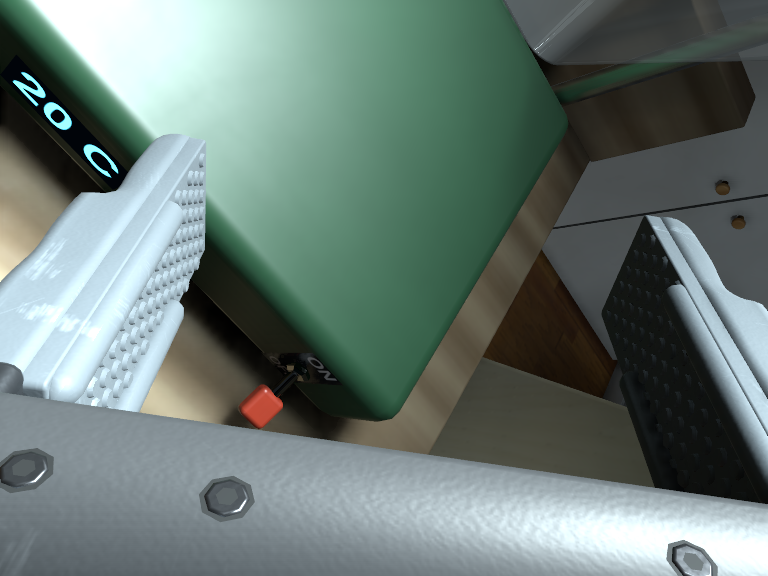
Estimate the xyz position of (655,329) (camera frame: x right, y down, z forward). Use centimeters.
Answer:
(5.4, 0.8, 13.4)

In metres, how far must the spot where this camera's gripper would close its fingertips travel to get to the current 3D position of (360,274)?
0.18

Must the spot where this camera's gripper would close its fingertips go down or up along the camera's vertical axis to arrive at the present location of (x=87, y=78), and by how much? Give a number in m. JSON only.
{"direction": "up", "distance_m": 0.065}

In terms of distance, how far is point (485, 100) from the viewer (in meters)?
0.40

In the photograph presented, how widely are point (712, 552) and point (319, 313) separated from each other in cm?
25.4

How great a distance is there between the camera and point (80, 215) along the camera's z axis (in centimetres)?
11.0

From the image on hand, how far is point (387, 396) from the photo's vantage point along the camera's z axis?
33.6cm

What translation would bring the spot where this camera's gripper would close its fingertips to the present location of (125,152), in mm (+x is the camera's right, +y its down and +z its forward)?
(-109, -40, 113)

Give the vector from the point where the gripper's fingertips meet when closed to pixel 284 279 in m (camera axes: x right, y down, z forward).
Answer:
(-0.052, 0.009, 0.147)

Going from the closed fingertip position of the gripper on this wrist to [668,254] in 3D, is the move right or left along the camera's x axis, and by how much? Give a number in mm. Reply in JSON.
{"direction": "right", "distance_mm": 49}

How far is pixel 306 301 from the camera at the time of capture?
30.7cm

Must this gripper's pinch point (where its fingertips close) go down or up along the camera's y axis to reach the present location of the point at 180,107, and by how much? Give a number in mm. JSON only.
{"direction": "up", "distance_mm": 60}

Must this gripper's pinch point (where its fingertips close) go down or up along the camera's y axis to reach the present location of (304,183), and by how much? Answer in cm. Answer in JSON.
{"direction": "up", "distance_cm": 3.5}

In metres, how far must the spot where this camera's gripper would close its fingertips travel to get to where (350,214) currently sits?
0.18

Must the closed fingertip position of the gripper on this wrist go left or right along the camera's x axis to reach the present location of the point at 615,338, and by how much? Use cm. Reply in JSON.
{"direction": "right", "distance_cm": 4.4}

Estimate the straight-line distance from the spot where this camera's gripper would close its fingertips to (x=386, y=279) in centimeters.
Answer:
18.7

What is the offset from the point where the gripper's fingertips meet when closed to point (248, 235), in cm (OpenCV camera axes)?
(-6.5, -1.0, 13.6)

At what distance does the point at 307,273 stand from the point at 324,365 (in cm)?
4.5

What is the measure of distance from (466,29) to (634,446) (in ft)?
0.90

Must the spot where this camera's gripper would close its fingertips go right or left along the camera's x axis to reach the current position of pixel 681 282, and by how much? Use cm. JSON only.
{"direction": "right", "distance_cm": 4.8}
